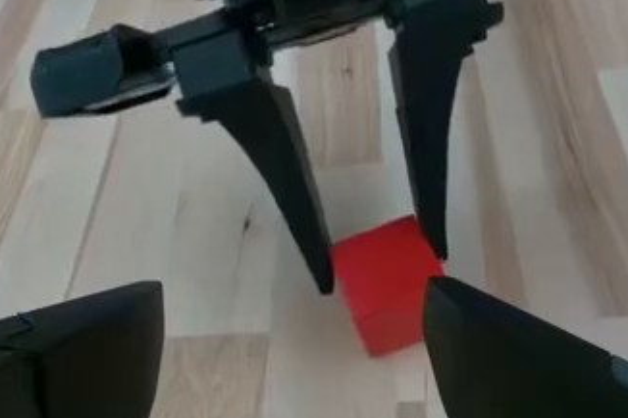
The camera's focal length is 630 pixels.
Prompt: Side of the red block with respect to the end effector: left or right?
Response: Going by the photo, right.

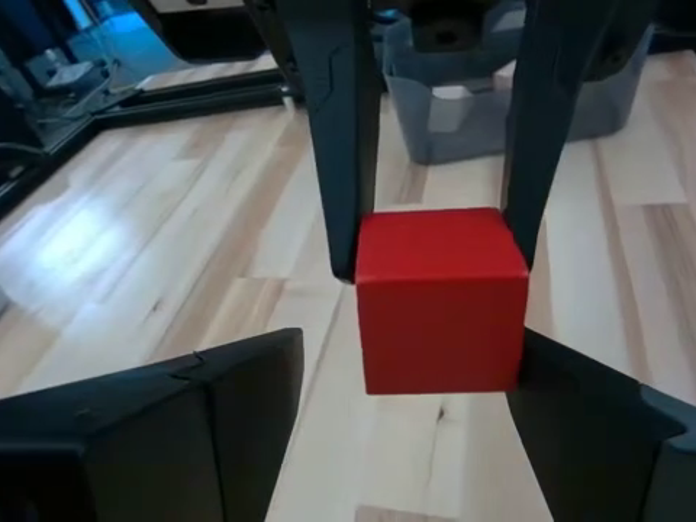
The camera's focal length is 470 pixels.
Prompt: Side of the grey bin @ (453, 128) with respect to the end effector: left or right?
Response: Going by the photo, right.

